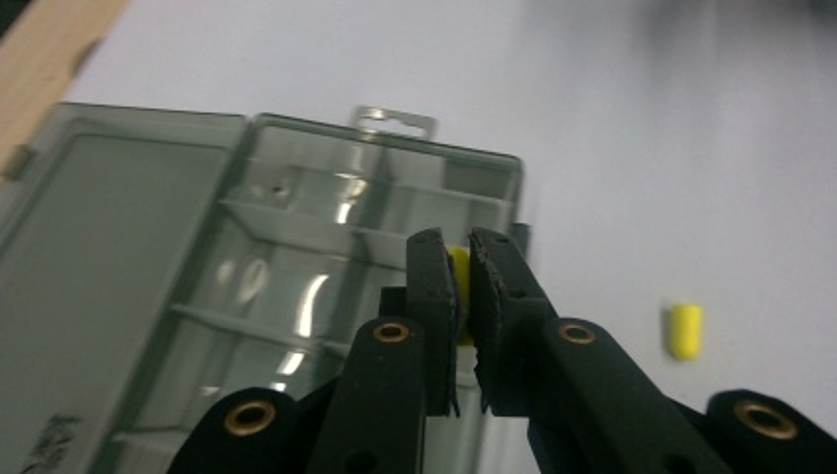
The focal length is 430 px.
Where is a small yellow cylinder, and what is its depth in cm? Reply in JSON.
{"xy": [687, 313], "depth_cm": 19.8}
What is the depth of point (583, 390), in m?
0.06
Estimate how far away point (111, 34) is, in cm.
29.4
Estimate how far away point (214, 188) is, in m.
0.20
